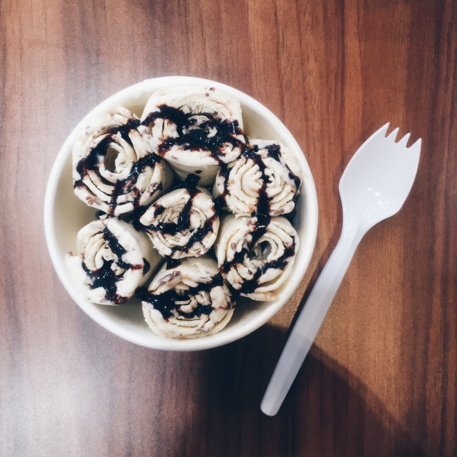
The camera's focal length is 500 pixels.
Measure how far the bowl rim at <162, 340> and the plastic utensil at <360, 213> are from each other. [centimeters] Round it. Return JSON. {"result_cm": 12}
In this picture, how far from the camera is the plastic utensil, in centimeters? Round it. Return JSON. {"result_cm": 25}
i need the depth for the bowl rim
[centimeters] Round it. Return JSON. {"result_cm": 19}
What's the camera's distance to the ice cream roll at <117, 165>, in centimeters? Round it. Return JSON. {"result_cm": 19}
